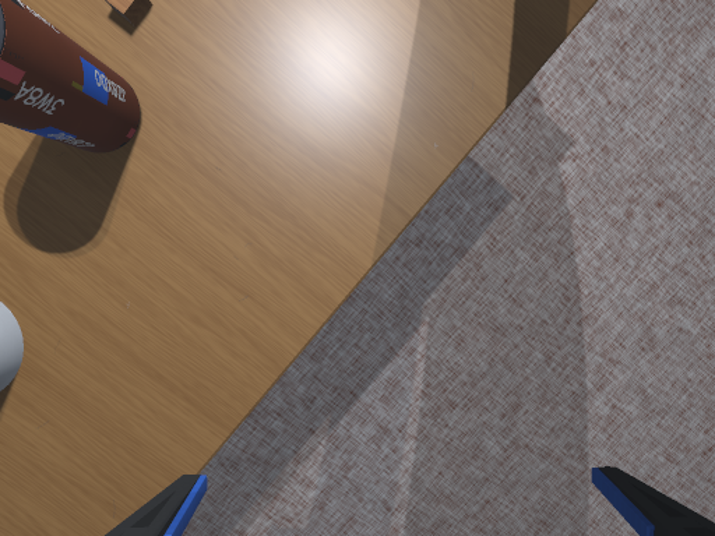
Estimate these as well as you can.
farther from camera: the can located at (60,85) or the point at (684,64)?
the point at (684,64)

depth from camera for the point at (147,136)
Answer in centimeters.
30.1 cm

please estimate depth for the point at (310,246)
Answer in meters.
0.314 m

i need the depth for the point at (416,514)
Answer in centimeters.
119.9 cm

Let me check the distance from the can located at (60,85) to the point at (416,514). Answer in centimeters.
126.1 cm

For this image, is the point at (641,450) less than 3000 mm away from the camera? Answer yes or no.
yes

